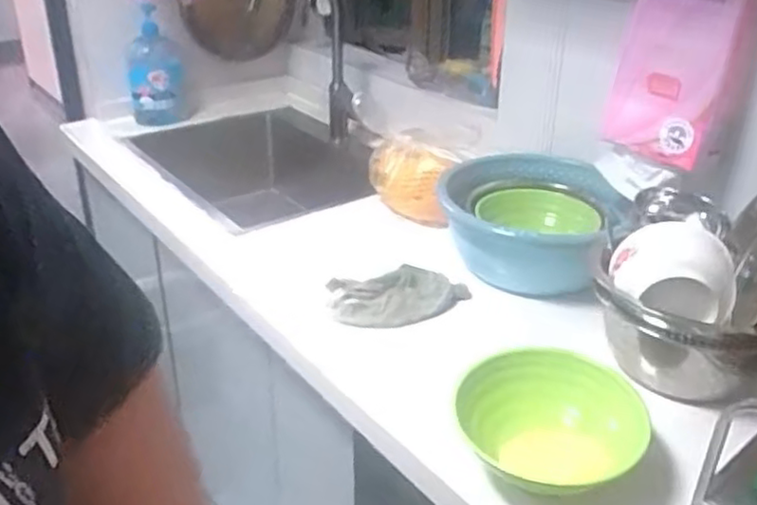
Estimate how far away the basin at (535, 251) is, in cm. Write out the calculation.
Endpoints: (446, 217), (635, 217)
Real size ≈ 29.9 cm
Size in the image = 635 - 446 = 189 px
Focal length ≈ 690 px
Depth = focal length × real size / size in the image = 690 × 29.9 / 189 = 109.2 cm
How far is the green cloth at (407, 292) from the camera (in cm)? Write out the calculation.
Endpoints: (331, 313), (467, 286)
Real size ≈ 20.0 cm
Size in the image = √((467 - 331)² + (313 - 286)²) = 139 px
Depth = focal length × real size / size in the image = 690 × 20.0 / 139 = 99.3 cm
